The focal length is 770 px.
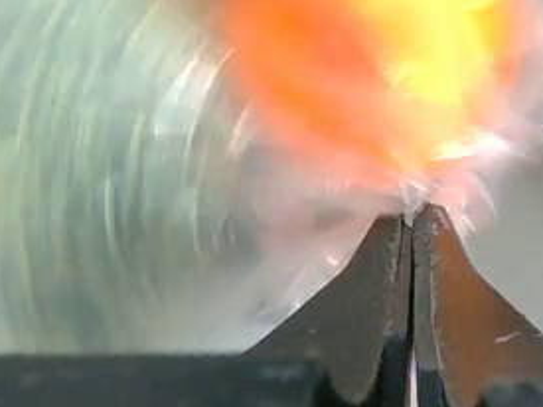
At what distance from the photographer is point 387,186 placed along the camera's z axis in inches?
7.02

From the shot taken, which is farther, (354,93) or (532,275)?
(532,275)

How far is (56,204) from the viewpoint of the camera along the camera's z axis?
0.211 m

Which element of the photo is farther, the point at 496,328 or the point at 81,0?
the point at 81,0

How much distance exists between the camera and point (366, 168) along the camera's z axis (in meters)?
0.180

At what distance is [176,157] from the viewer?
205 mm

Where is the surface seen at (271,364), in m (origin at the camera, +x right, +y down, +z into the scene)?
(0.000, 0.007, 0.036)

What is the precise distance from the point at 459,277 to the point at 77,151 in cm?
13.1

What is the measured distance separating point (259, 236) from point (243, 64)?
0.043 m

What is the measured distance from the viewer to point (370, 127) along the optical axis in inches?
6.93

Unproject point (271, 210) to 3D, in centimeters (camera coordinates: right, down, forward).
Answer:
(0.1, 0.2, 19.8)

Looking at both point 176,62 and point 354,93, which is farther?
point 176,62

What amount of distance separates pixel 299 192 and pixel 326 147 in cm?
1.5

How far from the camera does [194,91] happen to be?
202 mm

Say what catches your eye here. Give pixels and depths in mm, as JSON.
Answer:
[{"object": "toy fruits", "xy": [360, 6], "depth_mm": 174}]

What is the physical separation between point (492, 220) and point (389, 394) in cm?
16.4

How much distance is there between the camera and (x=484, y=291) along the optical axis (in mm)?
100

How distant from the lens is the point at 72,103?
0.209 m
